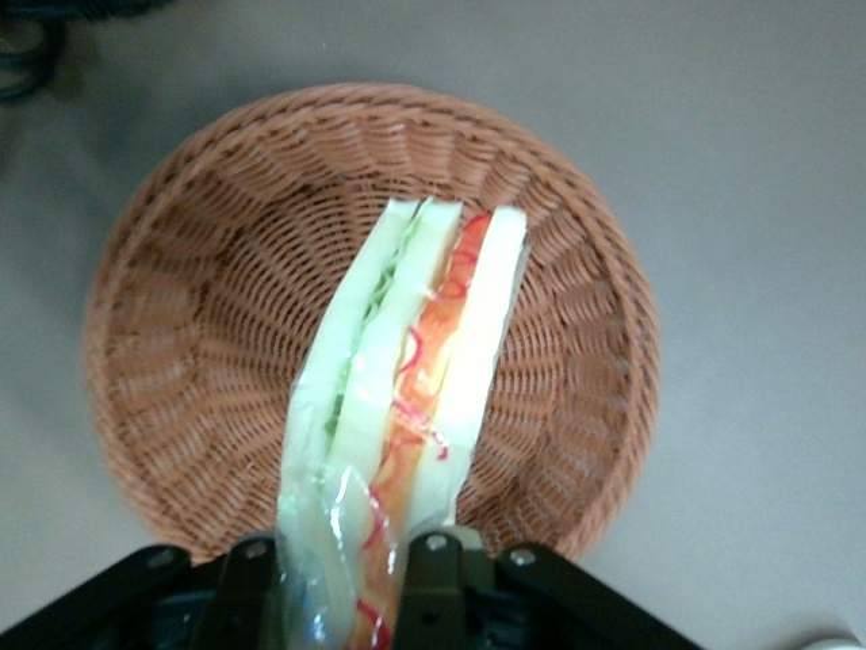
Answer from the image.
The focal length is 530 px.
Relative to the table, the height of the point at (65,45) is 0.0 cm.
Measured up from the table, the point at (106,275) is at 5.6 cm.
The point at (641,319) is 5.6 cm above the table.
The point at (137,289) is 4.6 cm above the table.
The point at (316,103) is 5.7 cm above the table.
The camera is 31.2 cm above the table.
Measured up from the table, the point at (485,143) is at 5.6 cm.
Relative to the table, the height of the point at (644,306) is 5.9 cm.
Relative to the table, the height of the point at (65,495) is 0.0 cm.
